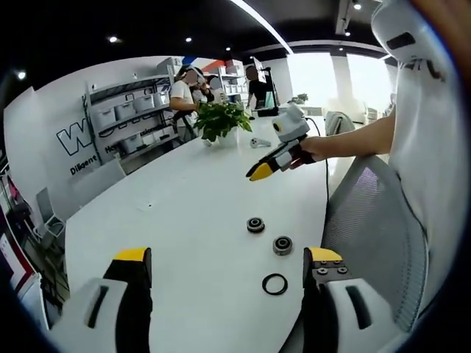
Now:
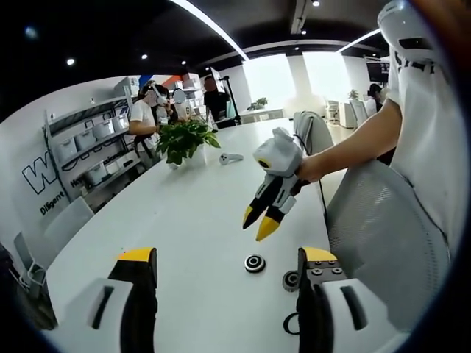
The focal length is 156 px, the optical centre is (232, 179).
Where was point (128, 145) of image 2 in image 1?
[166, 120]
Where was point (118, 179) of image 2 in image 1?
[152, 150]
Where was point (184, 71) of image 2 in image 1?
[228, 57]
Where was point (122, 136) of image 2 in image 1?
[161, 111]
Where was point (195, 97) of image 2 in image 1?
[237, 83]
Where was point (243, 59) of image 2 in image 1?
[288, 53]
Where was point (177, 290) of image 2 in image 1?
[186, 237]
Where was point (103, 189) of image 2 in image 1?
[137, 157]
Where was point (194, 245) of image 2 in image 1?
[211, 205]
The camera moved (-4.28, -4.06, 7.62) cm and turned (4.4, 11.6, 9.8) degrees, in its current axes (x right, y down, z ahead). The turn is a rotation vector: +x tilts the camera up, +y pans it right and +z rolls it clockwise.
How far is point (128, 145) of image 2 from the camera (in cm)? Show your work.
Same point in image 1: (166, 120)
Lens distortion: too large to triangulate
Estimated depth ≈ 239.8 cm
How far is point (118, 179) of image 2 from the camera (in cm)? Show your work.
Same point in image 1: (152, 150)
Lens distortion: too large to triangulate
Estimated depth ≈ 211.8 cm
